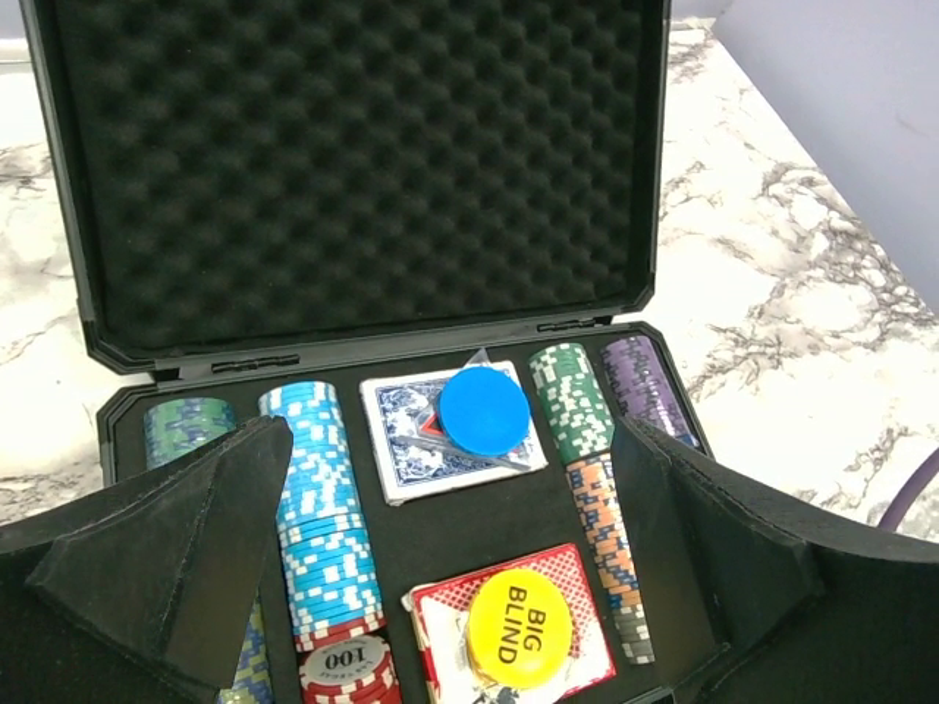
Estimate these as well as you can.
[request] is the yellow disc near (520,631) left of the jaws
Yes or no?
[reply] No.
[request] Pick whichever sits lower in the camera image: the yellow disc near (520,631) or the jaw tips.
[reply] The yellow disc near (520,631).
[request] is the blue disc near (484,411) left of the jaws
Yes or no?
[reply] No.
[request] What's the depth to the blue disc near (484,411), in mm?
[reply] 301 millimeters.
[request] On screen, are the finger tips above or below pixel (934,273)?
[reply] Below.
